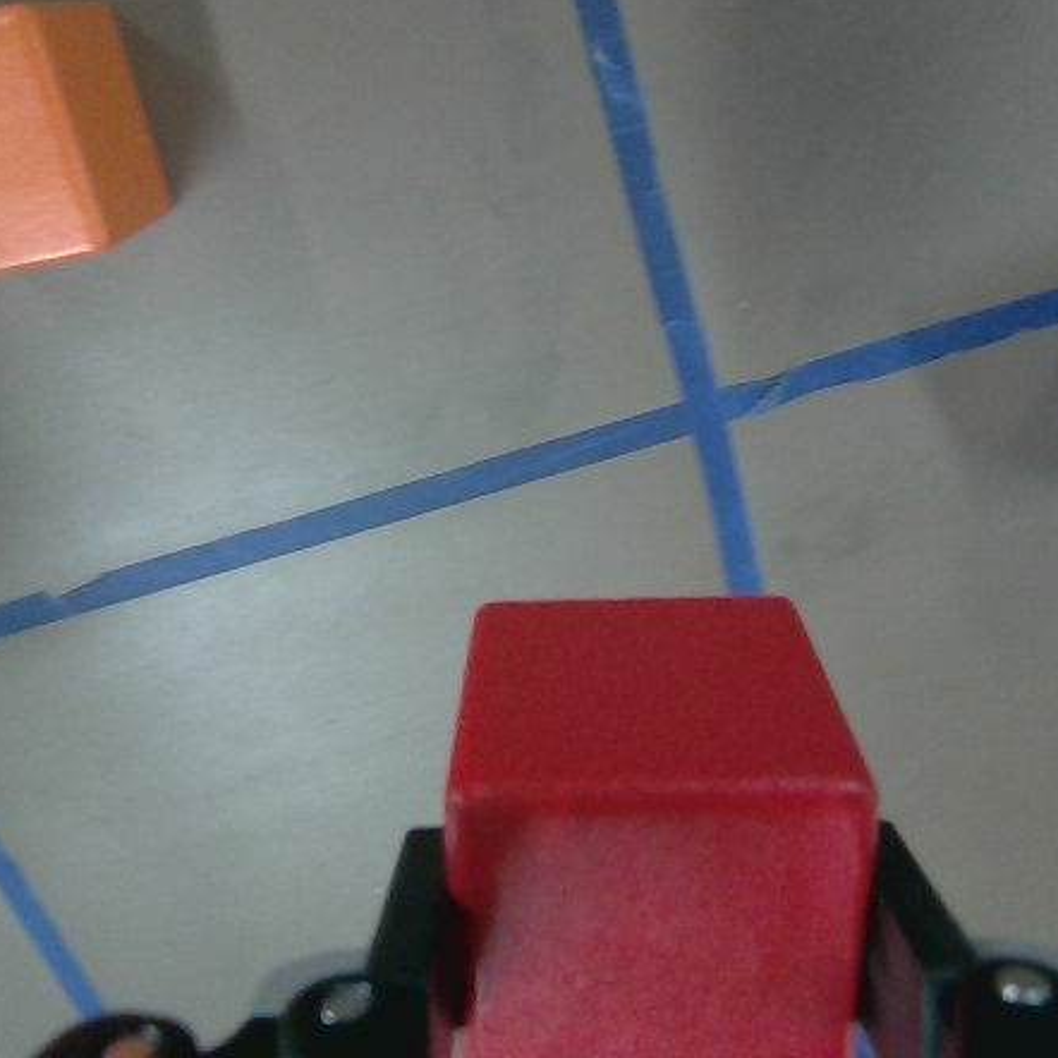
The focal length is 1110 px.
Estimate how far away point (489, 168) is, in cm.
27.3
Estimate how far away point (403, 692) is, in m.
0.333
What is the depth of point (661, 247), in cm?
28.2
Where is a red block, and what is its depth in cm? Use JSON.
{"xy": [659, 836], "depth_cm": 12.7}
